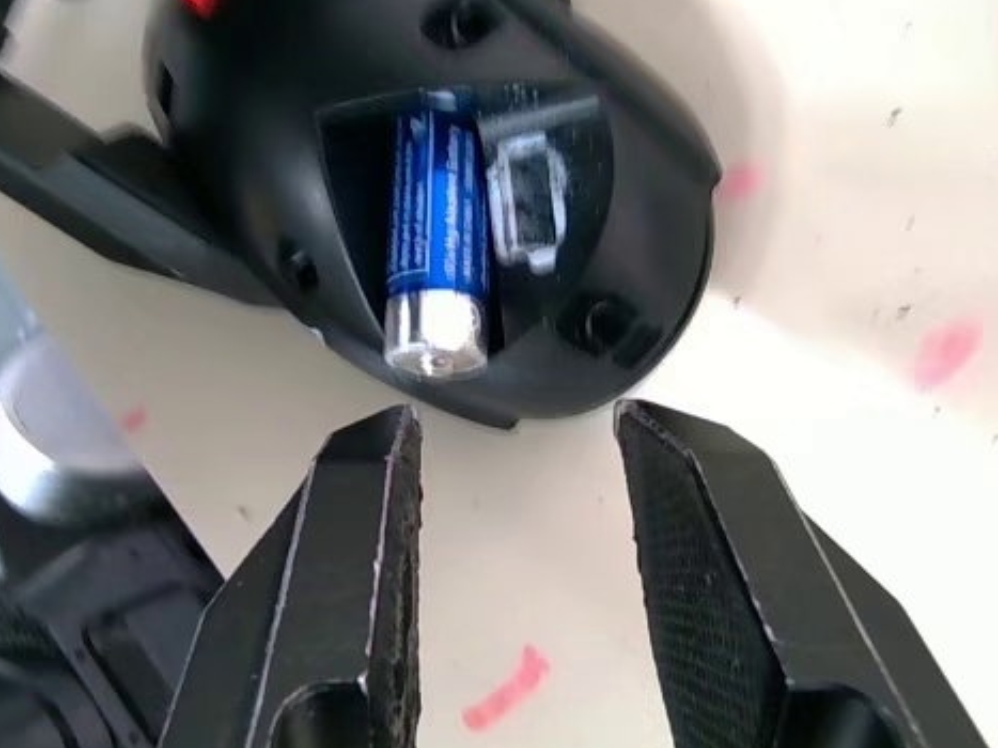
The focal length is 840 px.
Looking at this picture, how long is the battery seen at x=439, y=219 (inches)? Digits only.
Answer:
1.5
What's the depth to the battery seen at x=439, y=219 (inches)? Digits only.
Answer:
4.4
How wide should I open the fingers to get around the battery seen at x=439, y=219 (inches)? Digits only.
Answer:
0.5
